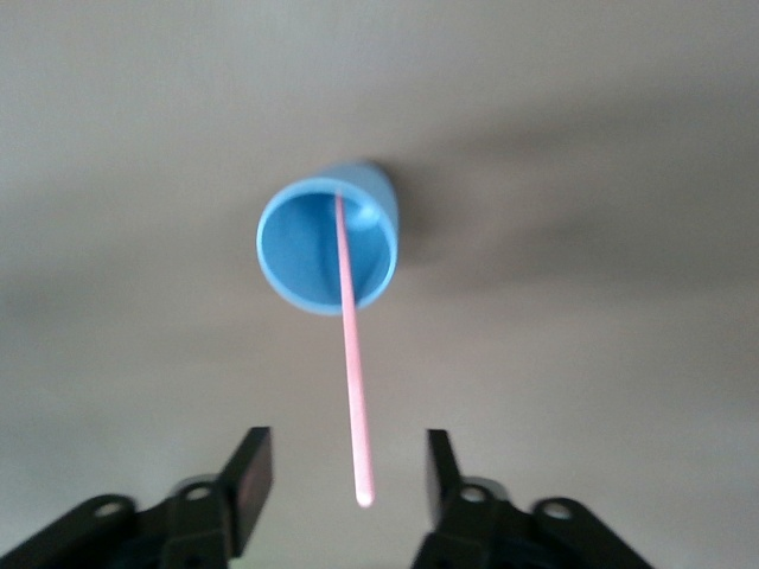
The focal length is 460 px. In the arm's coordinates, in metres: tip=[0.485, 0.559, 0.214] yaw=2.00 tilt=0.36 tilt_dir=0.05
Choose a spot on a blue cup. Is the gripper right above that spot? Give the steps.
Blue cup: at (297, 242)
Where the gripper would land: (403, 242)
Offset right in the image ≈ -0.063 m
Offset up in the image ≈ 0.022 m
Image right, in the arm's axes = (cos(yaw), sin(yaw)) = (cos(2.00), sin(2.00)) = (-0.416, 0.909)
Image up, in the arm's axes = (-sin(yaw), cos(yaw)) = (-0.909, -0.416)
Move = offset right × image right + offset up × image up = -0.063 × (-0.416, 0.909) + 0.022 × (-0.909, -0.416) = (0.006, -0.066) m
Target = tip + move = (0.485, 0.559) + (0.006, -0.066) = (0.491, 0.493) m
Length of the move = √(0.006² + (-0.066)²) = 0.066 m
Lined up (within 0.02 m)? 0.066 ≥ 0.02, so no
